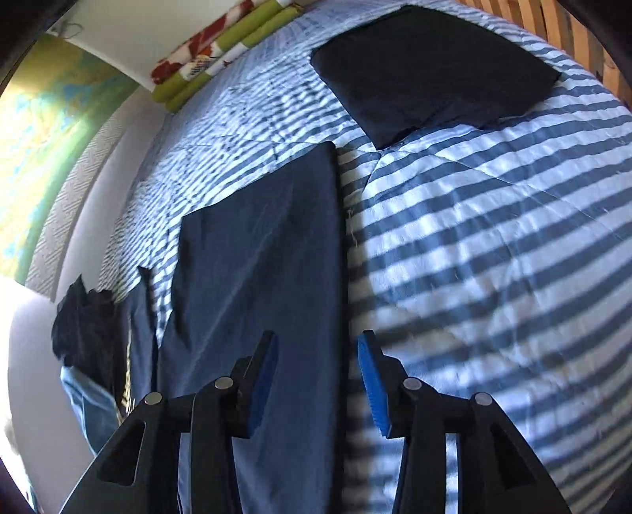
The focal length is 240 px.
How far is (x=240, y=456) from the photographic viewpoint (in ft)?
0.503

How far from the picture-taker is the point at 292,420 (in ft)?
0.464

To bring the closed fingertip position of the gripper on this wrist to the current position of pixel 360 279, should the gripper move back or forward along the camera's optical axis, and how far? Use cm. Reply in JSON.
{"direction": "forward", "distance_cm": 2.8}

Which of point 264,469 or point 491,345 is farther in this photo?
point 264,469

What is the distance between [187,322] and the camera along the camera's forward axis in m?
0.232

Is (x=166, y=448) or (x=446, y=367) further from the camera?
(x=446, y=367)

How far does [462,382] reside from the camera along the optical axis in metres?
0.107

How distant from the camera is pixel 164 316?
0.905 ft

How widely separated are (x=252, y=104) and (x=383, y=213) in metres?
0.347

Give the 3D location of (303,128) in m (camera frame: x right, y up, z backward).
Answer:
(-0.015, 0.160, -0.235)

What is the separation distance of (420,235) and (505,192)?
69 millimetres

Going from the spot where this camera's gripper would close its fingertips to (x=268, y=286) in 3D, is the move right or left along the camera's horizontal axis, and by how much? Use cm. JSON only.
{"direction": "left", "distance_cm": 3.8}

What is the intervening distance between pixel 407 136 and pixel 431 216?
0.256ft

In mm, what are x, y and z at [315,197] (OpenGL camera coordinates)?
(-2, 60, -186)

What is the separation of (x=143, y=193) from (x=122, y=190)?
51.9 cm

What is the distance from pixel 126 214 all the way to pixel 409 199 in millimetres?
984

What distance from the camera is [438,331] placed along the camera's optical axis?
0.402 ft

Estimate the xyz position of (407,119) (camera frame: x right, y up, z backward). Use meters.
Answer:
(0.073, 0.125, -0.159)

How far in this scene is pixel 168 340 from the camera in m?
0.241

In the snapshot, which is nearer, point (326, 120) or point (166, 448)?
point (166, 448)

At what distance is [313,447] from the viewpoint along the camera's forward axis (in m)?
0.128

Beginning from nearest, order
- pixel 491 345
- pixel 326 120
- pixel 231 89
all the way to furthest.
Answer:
pixel 491 345 → pixel 326 120 → pixel 231 89

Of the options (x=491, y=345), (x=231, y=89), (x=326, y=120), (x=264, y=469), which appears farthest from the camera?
(x=231, y=89)

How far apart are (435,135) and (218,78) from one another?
1.097m

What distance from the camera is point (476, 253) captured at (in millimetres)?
122

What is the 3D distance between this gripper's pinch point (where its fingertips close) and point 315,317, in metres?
0.027

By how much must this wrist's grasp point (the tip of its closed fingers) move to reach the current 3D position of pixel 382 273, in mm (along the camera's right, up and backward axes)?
(40, 36, -21)
